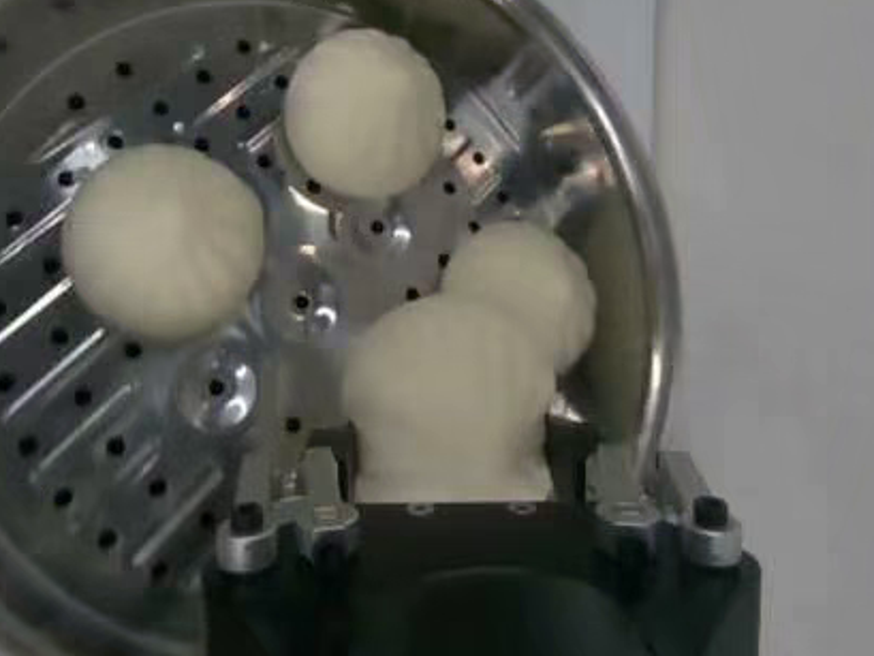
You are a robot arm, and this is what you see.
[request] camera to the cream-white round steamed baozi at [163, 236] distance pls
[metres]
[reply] 0.252 m.
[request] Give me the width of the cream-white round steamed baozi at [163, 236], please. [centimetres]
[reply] About 7.0 cm.
